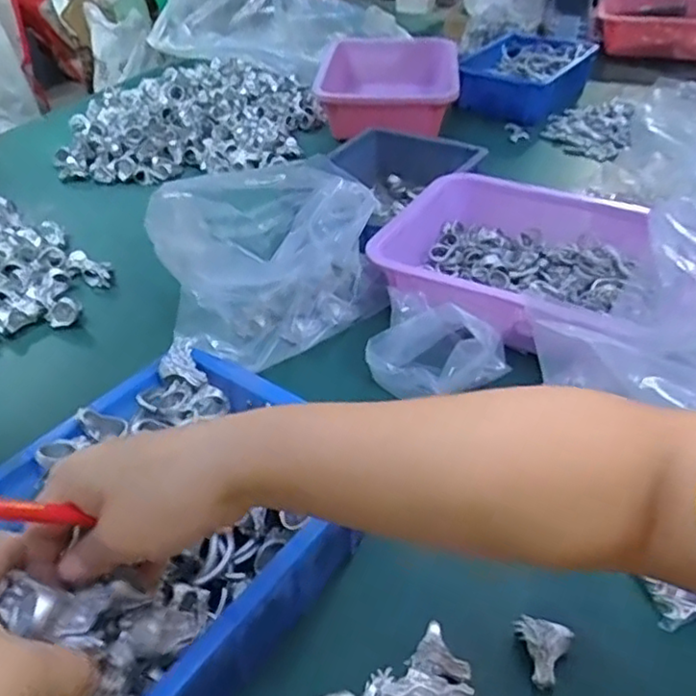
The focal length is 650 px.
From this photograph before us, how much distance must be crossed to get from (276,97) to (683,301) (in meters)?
0.891

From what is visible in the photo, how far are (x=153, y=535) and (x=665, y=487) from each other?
21.9 centimetres

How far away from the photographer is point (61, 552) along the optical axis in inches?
12.46

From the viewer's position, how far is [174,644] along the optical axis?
0.347m

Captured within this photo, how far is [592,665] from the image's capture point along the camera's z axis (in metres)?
0.406

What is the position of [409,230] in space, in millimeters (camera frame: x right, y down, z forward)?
(71, -136, 750)

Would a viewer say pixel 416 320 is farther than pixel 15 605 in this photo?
Yes

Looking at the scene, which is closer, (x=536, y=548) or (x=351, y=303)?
(x=536, y=548)

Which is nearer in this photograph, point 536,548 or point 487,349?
point 536,548

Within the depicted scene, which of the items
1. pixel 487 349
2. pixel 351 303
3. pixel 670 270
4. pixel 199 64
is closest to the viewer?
pixel 670 270

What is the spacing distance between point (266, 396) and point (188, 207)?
0.717ft

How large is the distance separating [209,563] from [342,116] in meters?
0.821

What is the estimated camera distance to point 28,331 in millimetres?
685

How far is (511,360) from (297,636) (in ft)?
1.076

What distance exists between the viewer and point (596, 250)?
67.9 centimetres

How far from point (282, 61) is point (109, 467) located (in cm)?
109.3

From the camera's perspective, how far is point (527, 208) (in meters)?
0.718

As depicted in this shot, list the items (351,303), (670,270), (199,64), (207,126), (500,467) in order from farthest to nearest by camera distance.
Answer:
(199,64) → (207,126) → (351,303) → (670,270) → (500,467)

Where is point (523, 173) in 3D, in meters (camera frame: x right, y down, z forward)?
(0.272, -0.270, 1.005)

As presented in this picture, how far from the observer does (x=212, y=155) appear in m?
0.979

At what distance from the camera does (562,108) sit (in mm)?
1033

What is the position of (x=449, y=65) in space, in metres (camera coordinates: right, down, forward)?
(0.176, -0.488, 1.122)

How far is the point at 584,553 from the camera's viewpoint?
0.285m
